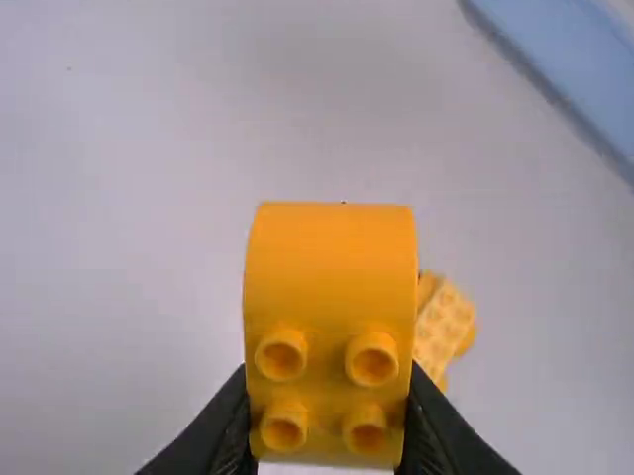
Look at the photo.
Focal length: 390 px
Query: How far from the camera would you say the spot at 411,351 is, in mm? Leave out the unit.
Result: 76
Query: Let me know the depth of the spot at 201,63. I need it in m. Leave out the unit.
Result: 0.299
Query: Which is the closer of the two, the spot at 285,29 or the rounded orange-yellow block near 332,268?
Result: rounded orange-yellow block near 332,268
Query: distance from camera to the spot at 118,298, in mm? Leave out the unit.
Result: 219
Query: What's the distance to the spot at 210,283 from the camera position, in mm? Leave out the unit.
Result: 241
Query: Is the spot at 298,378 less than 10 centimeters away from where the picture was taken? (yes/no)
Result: Yes.
